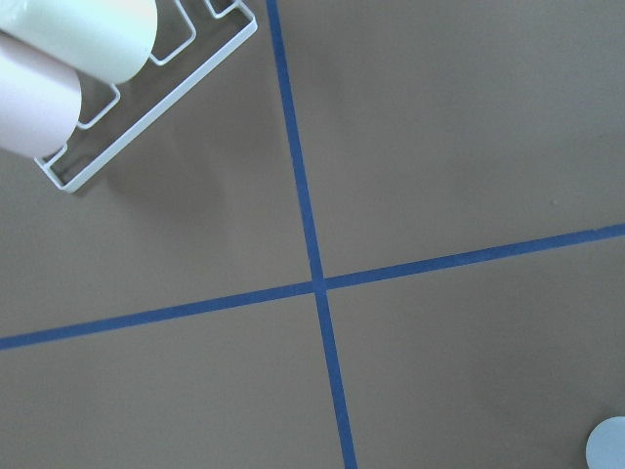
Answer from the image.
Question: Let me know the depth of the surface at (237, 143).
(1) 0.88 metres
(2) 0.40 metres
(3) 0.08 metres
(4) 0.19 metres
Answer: (2) 0.40 metres

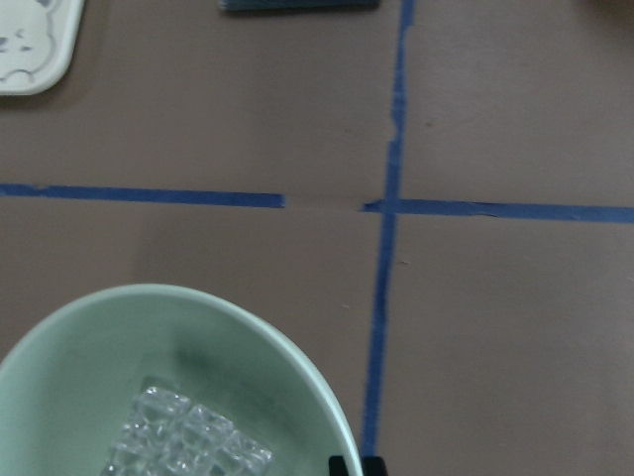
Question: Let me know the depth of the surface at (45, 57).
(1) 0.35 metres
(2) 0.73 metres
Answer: (1) 0.35 metres

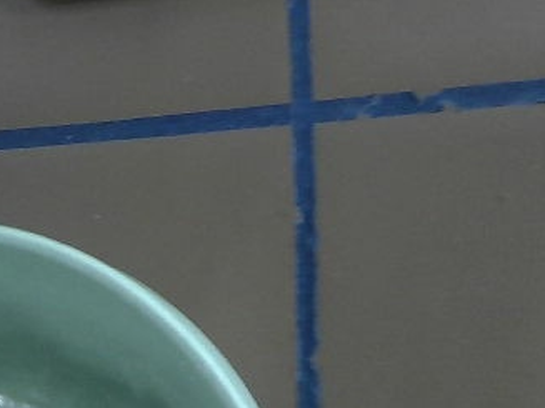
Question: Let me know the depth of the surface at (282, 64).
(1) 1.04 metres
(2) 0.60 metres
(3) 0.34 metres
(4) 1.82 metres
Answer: (3) 0.34 metres

